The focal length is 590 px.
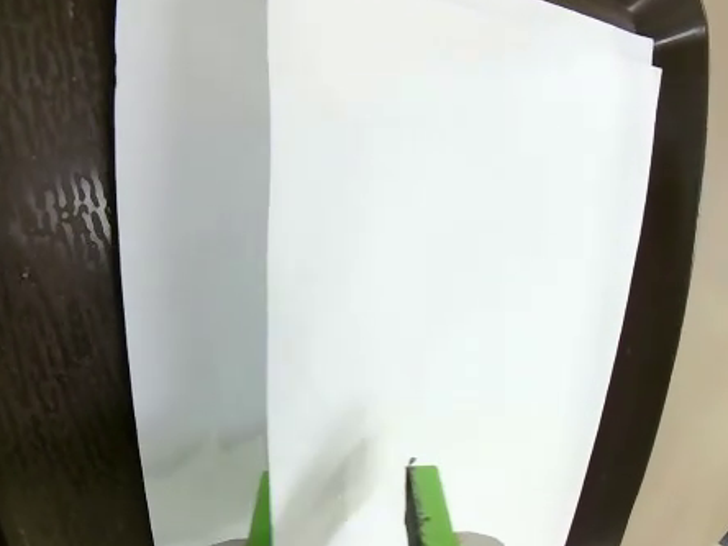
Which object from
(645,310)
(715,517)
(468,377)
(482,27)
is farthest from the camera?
(715,517)

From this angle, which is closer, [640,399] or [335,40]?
[335,40]

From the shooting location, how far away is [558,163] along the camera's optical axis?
0.21m

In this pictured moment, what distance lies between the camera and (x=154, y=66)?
4.72 inches

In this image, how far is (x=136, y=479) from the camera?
141 millimetres

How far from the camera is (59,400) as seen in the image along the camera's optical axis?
0.12 metres

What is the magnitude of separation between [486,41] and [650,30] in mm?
97

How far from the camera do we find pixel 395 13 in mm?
156

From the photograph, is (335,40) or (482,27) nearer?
(335,40)

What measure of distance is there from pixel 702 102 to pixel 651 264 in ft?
0.25

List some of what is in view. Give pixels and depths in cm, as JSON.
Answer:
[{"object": "top sheet", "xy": [453, 277], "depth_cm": 18.6}]

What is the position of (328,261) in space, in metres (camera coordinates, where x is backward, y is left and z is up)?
(-0.154, 0.009, 0.003)

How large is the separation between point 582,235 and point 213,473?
0.16m

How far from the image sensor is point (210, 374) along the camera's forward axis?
146 millimetres

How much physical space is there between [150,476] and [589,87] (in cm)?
20.0

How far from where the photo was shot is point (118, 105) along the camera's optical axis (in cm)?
11.8

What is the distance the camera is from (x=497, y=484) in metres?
0.23

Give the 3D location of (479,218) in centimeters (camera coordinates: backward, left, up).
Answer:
(-19.1, -3.8, 1.8)
